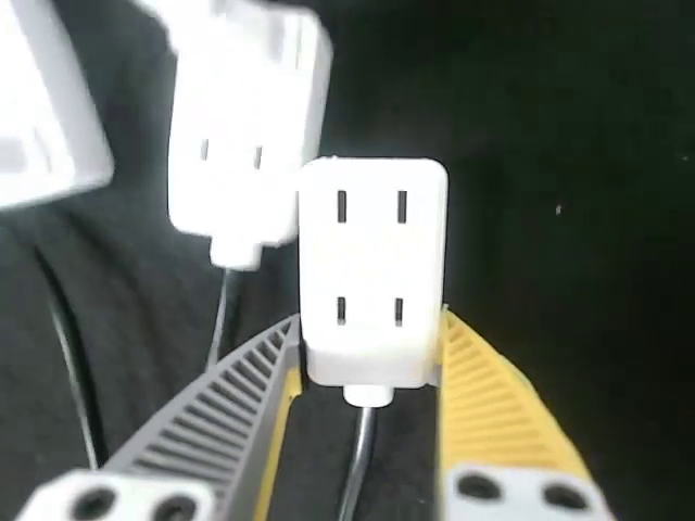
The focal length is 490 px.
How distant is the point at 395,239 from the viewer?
0.334 ft

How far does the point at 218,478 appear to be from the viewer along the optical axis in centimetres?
7.8

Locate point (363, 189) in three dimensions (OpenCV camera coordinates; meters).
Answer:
(0.006, -0.013, 0.100)

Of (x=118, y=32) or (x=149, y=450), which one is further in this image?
(x=118, y=32)

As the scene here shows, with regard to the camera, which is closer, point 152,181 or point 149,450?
point 149,450

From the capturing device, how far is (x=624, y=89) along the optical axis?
110 millimetres

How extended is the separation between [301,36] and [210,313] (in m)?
0.073

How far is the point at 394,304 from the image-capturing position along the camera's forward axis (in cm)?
10.5

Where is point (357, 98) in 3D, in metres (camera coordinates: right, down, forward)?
(0.005, -0.037, 0.119)

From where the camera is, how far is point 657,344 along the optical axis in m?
0.118

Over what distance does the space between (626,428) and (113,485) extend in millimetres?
116

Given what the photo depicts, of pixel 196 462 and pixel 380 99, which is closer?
pixel 196 462

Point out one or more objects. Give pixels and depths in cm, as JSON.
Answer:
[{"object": "socket block", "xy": [371, 284], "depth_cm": 10.5}]

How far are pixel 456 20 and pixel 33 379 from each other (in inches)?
5.89

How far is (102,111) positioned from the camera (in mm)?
128

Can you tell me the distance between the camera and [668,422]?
12.1 centimetres

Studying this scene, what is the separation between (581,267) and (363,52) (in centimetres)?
7.3

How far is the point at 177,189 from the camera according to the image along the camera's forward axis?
0.110m
